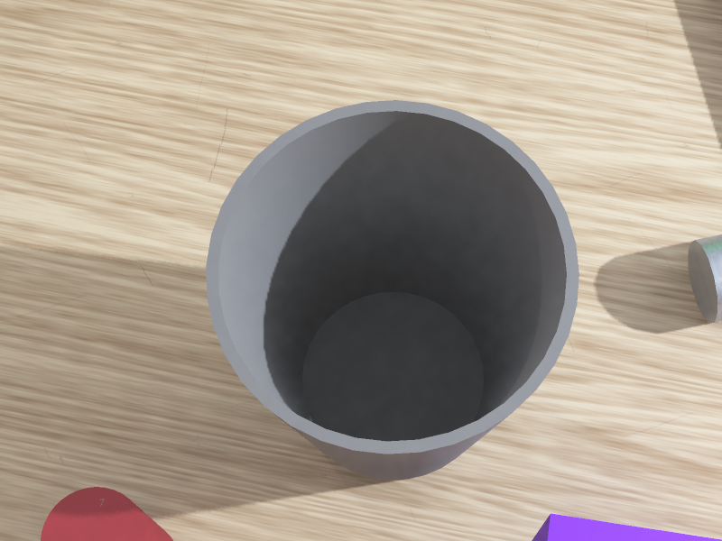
How far is the cup at (392, 282) located from the spot at pixel (119, 396)? Reply in plain English.
Measured in 3D, the distance from the cup at (392, 282) to the spot at pixel (119, 396) is 0.094 m.
Looking at this photo, is the spot at pixel (233, 357) or the cup at (392, 282) farther from where the picture was taken? Reply in plain English.
Of the two, the spot at pixel (233, 357) and the cup at (392, 282), the farther is the cup at (392, 282).
Checking: how far is the spot at pixel (119, 396) from my camera right now? Reply in plain English.
The camera sees the spot at pixel (119, 396) at a depth of 0.443 m.
Work out how far the spot at pixel (253, 148) is from the camera's viewpoint. Reply in plain English.
The spot at pixel (253, 148) sits 0.469 m from the camera.
Along the viewing direction, how far away is the spot at pixel (216, 242)? Reply in plain English.
The range from the camera to the spot at pixel (216, 242) is 0.340 m.
What's the depth of the spot at pixel (229, 285) in this frame? Reply in plain English.
The spot at pixel (229, 285) lies at roughly 0.348 m from the camera.
What's the distance to the spot at pixel (41, 96) from the camera position? Reply in plain English.
The spot at pixel (41, 96) sits 0.477 m from the camera.
Camera distance of the spot at pixel (583, 270)? Reply in plain English.
Relative to the camera, the spot at pixel (583, 270) sits at a depth of 0.453 m.
